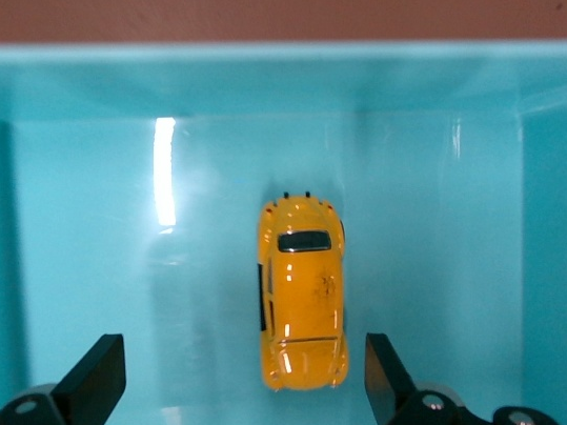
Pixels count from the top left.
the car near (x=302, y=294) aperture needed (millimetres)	41
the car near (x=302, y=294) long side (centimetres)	9
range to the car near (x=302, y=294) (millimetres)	191
